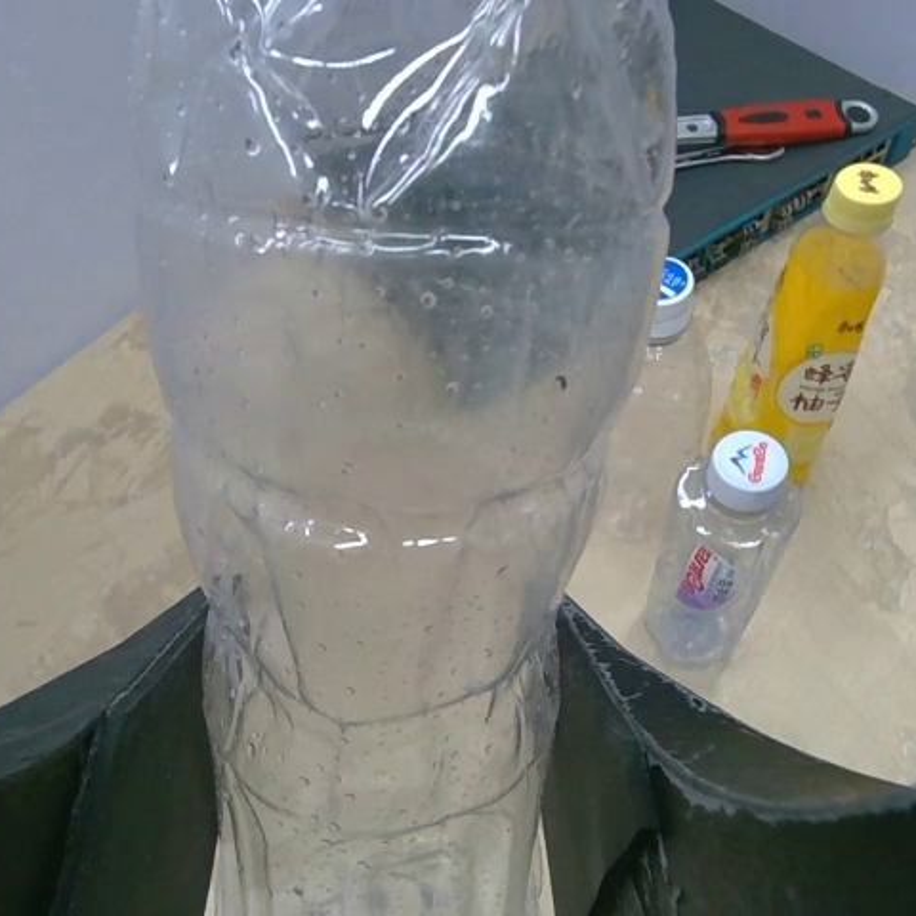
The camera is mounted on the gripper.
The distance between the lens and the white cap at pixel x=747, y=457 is thirty-five centimetres.
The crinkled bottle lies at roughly seven centimetres from the camera.
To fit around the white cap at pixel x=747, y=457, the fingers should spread three centimetres.
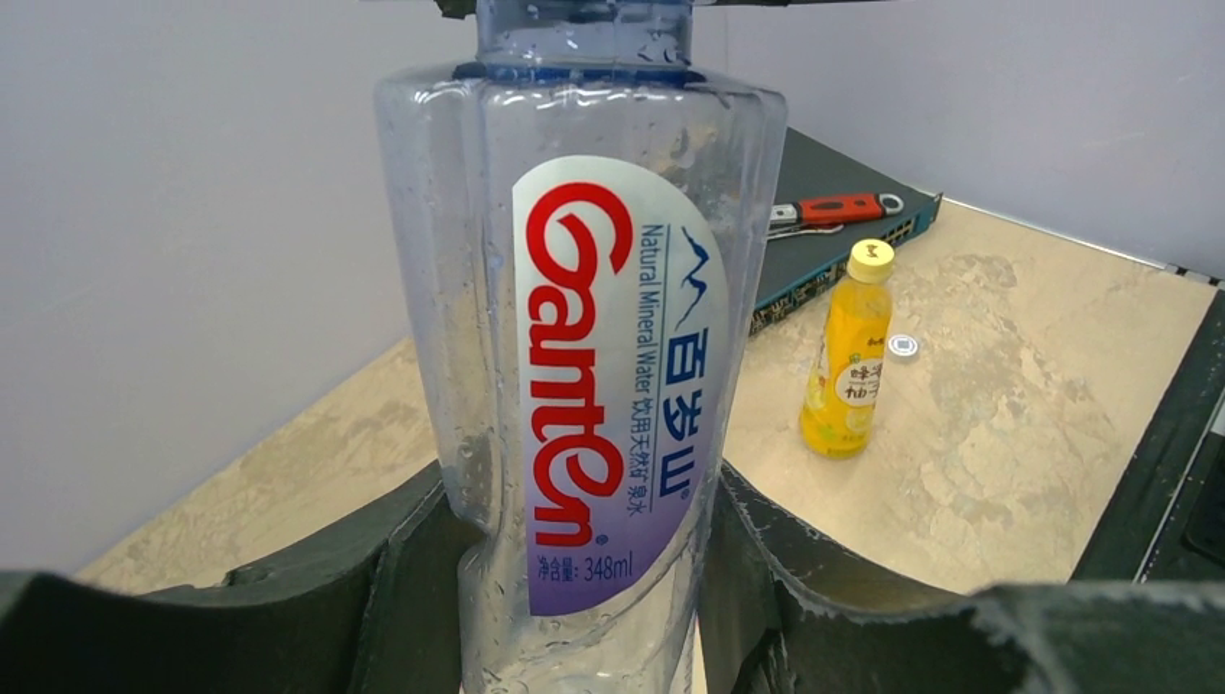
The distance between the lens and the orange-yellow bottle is fifty-one centimetres.
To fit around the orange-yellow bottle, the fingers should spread five centimetres.
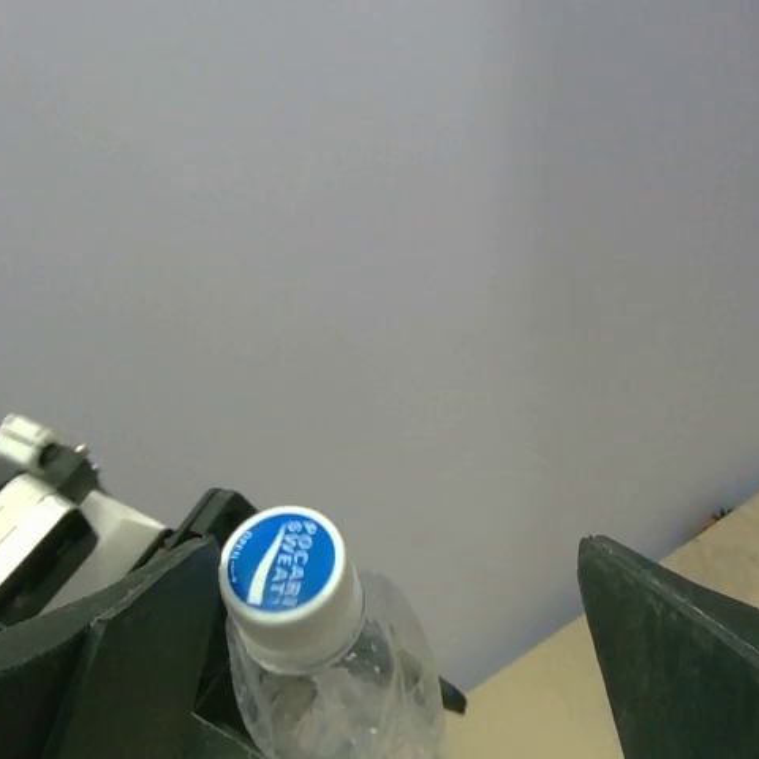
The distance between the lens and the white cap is fifteen centimetres.
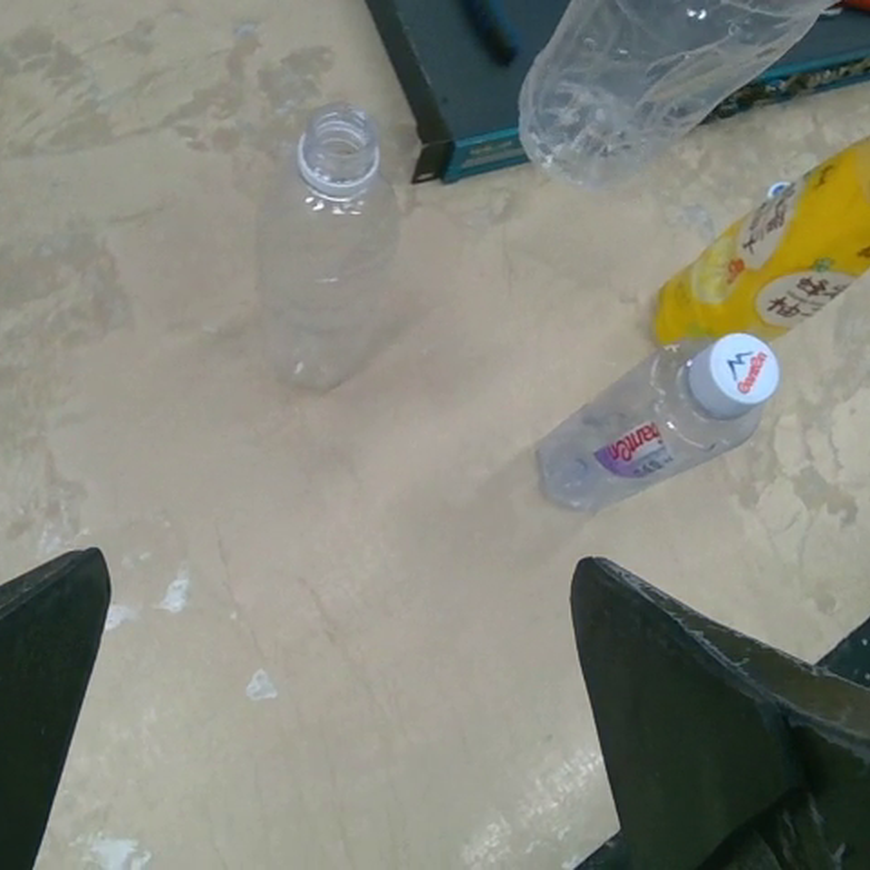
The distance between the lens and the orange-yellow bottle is thirty-nine centimetres.
